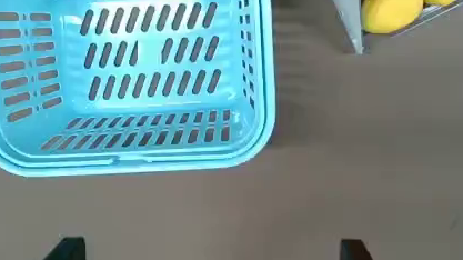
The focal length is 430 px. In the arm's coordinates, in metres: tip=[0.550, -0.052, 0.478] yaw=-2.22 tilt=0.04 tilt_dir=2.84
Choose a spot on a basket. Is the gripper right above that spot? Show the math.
Basket: at (116, 163)
Spot straight below the gripper: (233, 87)
Gap right in the picture ≈ -0.125 m
Gap up in the picture ≈ -0.061 m
Picture right, in the arm's axes = (cos(yaw), sin(yaw)) = (cos(-2.22), sin(-2.22)) = (-0.605, -0.797)
Picture up, in the arm's axes = (-sin(yaw), cos(yaw)) = (0.797, -0.605)
Move = gap right × picture right + gap up × picture up = -0.125 × (-0.605, -0.797) + (-0.061) × (0.797, -0.605) = (0.027, 0.137) m
Target = tip + move = (0.550, -0.052) + (0.027, 0.137) = (0.577, 0.085) m
Length of the move = √(0.027² + 0.137²) = 0.140 m
Lined up (within 0.02 m)? 0.140 ≥ 0.02, so no
